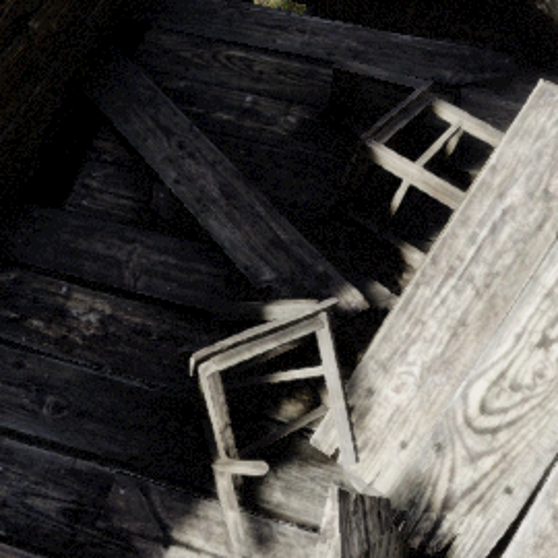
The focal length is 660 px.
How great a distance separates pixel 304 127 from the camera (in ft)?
12.9

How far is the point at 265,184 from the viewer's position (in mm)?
3652

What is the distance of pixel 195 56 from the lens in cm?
412

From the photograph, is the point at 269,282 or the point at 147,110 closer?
the point at 269,282

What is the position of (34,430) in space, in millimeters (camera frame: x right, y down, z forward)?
(-1058, 650, 2715)

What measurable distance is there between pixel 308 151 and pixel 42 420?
6.85 feet

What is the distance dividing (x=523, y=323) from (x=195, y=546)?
1505 millimetres

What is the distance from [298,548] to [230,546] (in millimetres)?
265

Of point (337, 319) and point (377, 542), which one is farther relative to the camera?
point (337, 319)

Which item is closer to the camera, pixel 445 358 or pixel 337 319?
pixel 445 358

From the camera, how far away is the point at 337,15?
24.1ft

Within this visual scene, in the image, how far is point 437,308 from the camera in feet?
9.09

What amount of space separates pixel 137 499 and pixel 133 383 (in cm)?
51

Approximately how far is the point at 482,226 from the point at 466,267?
0.19 meters

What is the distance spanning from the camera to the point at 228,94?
398cm

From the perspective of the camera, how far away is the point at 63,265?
3123mm

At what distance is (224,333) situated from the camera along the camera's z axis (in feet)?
10.2

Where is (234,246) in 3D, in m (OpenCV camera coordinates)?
(-0.24, -0.16, 3.21)

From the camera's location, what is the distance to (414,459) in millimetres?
2576

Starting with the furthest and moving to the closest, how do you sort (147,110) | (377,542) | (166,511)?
1. (147,110)
2. (166,511)
3. (377,542)

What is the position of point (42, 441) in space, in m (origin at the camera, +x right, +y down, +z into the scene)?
(-1.01, 0.69, 2.70)

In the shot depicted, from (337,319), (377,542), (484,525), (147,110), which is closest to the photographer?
(377,542)

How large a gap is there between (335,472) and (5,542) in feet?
4.49
